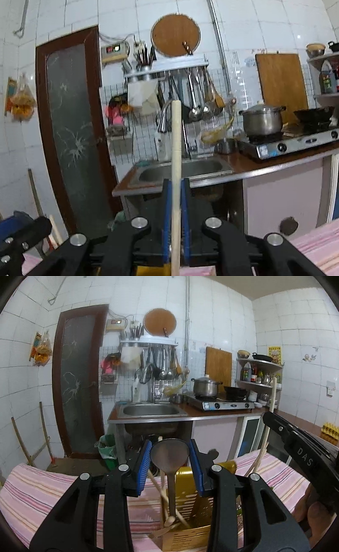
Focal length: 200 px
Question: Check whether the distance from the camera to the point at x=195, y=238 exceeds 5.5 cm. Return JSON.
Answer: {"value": true}

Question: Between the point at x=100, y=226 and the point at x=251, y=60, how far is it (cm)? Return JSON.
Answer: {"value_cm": 187}

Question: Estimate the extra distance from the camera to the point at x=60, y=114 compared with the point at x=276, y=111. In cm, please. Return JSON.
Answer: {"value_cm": 48}

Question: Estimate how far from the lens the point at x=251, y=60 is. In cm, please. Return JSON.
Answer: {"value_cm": 137}

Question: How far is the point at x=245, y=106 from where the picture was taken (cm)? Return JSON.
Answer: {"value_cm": 138}

